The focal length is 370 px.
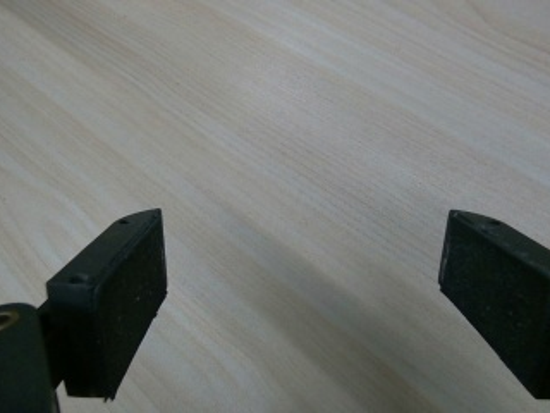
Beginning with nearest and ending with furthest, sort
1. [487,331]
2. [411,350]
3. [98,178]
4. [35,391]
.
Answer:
[35,391], [487,331], [411,350], [98,178]

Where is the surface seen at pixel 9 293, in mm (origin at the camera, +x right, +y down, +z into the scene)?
(-112, 37, 155)

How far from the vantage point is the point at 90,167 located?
16.6 cm

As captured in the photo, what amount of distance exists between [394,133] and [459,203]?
36mm

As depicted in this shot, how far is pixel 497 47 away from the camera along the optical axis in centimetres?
14.8

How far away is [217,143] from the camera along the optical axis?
0.518ft

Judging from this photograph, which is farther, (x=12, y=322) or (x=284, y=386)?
(x=284, y=386)

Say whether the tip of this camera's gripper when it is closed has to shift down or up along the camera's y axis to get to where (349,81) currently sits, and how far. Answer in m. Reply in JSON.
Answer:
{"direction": "up", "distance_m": 0.058}

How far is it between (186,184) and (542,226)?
131 mm

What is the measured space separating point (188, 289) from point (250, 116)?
0.248 ft

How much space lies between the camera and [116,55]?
0.600ft

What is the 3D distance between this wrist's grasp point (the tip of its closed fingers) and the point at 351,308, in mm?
38

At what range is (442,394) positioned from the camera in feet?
0.384

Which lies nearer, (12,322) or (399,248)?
(12,322)

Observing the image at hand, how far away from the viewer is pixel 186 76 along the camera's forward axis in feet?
0.561

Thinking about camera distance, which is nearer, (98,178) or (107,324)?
(107,324)

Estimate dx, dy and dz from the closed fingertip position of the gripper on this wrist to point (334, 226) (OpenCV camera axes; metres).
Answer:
(0.014, 0.001, 0.026)

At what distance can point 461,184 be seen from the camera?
0.135 meters

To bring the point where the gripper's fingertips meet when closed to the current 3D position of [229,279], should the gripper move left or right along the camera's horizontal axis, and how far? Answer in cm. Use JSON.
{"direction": "left", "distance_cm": 2.5}

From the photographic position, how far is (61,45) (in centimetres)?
19.2

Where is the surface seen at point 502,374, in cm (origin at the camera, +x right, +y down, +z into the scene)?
(7.1, 5.2, 11.6)

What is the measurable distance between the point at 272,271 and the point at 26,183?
0.123m

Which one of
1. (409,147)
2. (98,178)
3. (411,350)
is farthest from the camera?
(98,178)

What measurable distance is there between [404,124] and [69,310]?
0.421ft

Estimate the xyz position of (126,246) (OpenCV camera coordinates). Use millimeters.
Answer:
(-31, 9, 78)

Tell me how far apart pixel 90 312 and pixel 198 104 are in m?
0.120

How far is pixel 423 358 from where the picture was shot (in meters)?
0.121
